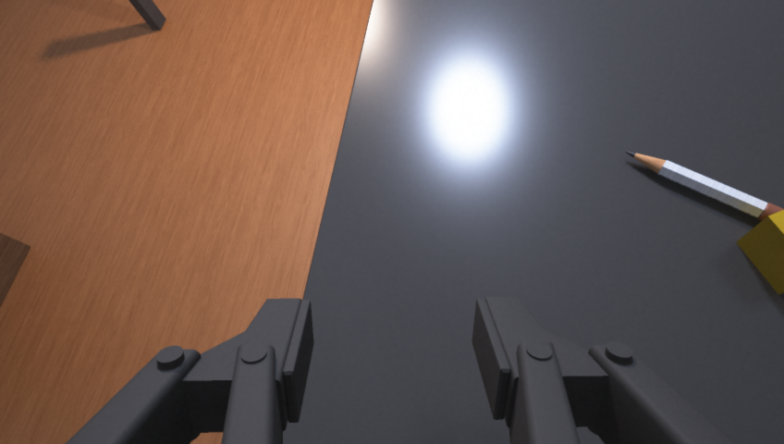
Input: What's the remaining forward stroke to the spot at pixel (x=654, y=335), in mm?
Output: 114 mm
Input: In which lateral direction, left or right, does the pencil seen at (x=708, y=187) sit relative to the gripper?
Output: right
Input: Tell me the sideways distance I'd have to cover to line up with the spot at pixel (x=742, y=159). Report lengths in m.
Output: right by 0.227 m
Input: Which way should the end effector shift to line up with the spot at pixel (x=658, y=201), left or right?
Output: right
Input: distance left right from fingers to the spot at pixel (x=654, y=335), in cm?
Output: right by 14.9 cm
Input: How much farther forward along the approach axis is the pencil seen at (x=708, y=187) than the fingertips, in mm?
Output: 167 mm
